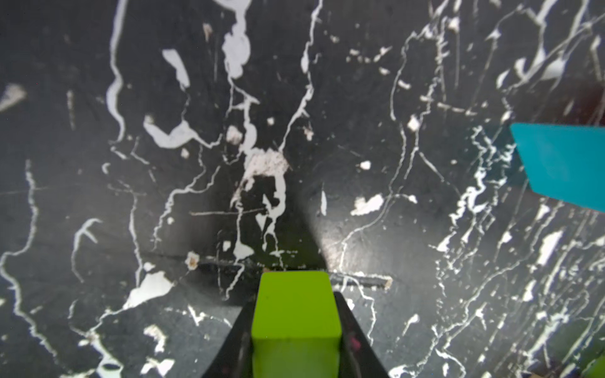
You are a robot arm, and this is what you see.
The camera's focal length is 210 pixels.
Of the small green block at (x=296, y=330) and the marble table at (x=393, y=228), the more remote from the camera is the marble table.
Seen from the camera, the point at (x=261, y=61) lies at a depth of three inches.
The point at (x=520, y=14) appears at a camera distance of three inches.
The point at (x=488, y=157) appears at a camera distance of four inches.
